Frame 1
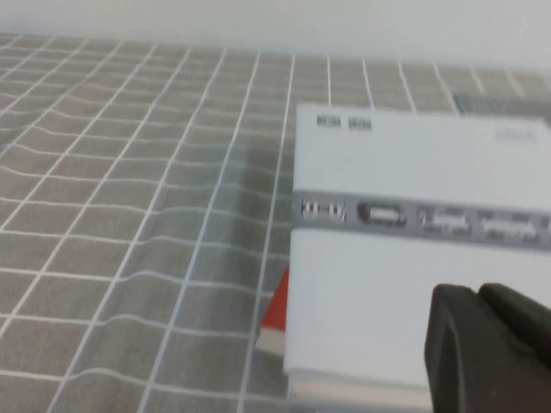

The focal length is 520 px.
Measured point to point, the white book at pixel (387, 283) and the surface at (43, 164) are thirty-three centimetres apart.
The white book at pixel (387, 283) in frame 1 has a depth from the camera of twenty-seven centimetres.
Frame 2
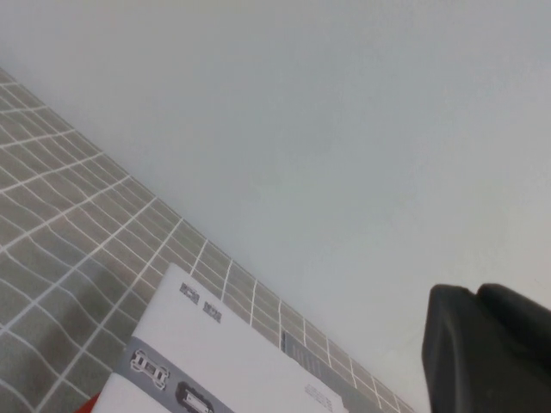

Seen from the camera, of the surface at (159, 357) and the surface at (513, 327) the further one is the surface at (159, 357).
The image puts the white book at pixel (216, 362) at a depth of thirty-eight centimetres.
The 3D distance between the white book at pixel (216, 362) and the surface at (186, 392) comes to six centimetres.
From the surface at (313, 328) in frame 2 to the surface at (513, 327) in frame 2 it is seventy-three centimetres.
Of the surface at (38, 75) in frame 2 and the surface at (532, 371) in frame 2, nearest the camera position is the surface at (532, 371) in frame 2.
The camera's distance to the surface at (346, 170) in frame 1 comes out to thirty-six centimetres.
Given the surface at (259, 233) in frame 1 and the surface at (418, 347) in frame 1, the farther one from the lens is the surface at (259, 233) in frame 1.
